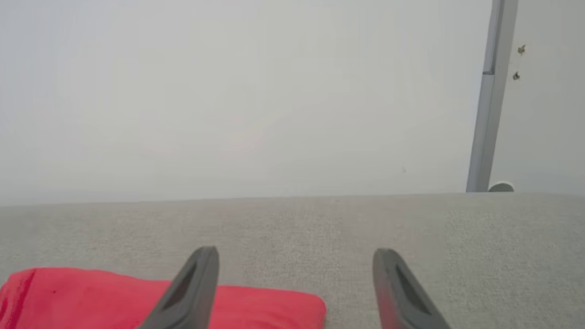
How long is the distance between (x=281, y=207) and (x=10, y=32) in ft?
1.628

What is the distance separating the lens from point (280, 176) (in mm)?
653

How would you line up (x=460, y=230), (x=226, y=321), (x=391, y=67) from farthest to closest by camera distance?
(x=391, y=67) → (x=460, y=230) → (x=226, y=321)

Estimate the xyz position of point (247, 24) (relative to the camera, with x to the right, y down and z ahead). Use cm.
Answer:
(-6.4, -19.5, 55.9)

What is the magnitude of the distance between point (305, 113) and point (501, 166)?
0.338 m

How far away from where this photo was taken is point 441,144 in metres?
0.610

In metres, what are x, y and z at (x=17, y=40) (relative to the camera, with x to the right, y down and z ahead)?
(-0.409, -0.185, 0.582)

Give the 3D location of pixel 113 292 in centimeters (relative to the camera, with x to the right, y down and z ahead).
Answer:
(-11.5, 8.2, 24.4)

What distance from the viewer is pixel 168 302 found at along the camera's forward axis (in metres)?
0.084

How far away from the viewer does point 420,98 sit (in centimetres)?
58.3

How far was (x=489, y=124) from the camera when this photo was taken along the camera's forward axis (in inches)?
23.63

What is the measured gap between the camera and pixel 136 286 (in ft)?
0.840

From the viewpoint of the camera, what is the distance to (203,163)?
25.60 inches

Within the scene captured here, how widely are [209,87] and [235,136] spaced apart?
0.084m

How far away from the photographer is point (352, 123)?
23.92 inches

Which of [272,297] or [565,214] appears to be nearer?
[272,297]

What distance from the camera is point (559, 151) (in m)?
0.633

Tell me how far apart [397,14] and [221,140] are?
317 millimetres

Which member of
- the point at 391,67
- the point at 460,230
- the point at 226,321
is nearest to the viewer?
the point at 226,321

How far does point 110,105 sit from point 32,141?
0.164 meters

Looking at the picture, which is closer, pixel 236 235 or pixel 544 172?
pixel 236 235

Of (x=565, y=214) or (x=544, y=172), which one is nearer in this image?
(x=565, y=214)

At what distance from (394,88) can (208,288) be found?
1.757ft
